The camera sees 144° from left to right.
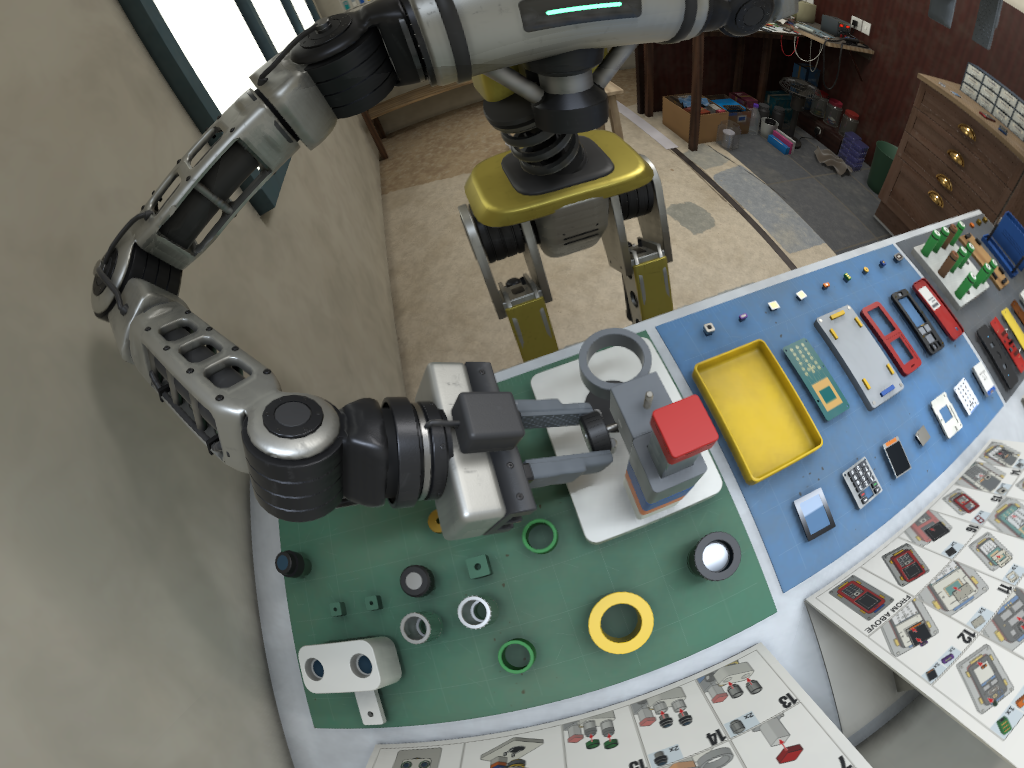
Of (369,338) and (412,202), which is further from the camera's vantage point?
(412,202)

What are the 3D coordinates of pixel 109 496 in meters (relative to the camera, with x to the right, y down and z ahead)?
(-0.409, 0.114, 0.258)

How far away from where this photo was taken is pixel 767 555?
0.338m

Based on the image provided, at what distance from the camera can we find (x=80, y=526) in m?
0.209

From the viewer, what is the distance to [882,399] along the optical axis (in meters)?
0.362

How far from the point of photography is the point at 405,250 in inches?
74.73

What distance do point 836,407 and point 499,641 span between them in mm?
462

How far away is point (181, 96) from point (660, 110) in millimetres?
2706

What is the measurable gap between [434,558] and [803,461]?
16.69 inches

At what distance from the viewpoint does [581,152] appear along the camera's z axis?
53.4 cm

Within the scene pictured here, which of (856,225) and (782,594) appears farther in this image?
(856,225)

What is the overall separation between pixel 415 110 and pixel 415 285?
6.303 feet

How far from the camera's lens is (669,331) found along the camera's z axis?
1.581ft

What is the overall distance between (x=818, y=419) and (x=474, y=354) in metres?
1.242

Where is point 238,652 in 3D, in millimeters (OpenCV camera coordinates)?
(-331, 325, 339)

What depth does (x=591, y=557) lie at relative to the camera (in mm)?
378

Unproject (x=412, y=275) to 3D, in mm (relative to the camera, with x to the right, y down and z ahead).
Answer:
(-458, -499, 1795)

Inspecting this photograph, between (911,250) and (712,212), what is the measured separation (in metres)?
1.334

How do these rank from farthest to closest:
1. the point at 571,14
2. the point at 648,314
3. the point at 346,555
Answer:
the point at 648,314
the point at 346,555
the point at 571,14

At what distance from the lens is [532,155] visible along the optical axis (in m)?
0.493

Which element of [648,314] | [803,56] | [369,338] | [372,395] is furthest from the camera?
[803,56]

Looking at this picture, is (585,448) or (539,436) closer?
(585,448)

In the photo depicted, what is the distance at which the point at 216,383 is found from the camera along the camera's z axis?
21.4cm
